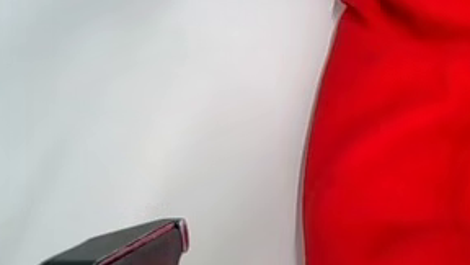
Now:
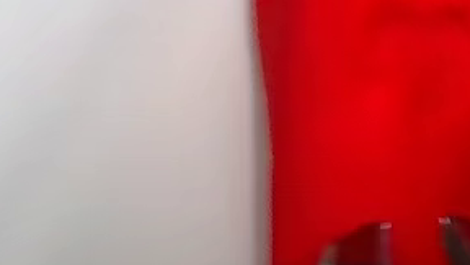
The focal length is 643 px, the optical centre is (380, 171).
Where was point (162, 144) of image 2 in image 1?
out of view
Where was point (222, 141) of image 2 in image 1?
out of view
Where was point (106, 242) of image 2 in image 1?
out of view
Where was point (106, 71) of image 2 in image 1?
out of view
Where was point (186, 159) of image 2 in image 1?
out of view
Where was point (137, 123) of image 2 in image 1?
out of view
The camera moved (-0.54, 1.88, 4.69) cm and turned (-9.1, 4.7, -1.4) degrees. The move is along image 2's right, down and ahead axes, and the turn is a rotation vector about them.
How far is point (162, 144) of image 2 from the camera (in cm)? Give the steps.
Same point in image 1: out of view, so can't triangulate
Depth ~ 13.7 cm
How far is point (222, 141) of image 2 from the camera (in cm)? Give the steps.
Same point in image 1: out of view, so can't triangulate
Depth ~ 13.8 cm
